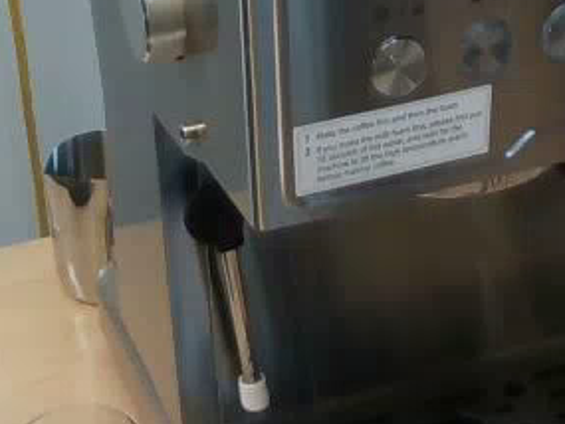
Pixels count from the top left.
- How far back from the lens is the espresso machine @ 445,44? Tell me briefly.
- The camera is 38.2 centimeters from the espresso machine @ 445,44.
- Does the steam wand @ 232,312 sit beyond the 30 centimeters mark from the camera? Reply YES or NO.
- YES
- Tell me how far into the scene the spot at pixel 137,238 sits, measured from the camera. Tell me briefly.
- Around 57.4 centimeters.
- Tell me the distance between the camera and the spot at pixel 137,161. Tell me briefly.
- About 54.0 centimeters.
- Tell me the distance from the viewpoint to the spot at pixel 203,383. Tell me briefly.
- Roughly 55.0 centimeters.
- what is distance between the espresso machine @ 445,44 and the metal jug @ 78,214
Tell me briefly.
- It comes to 40.1 centimeters.
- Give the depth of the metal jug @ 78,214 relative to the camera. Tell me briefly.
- About 73.8 centimeters.
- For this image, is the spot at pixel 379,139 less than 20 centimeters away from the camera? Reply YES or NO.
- NO
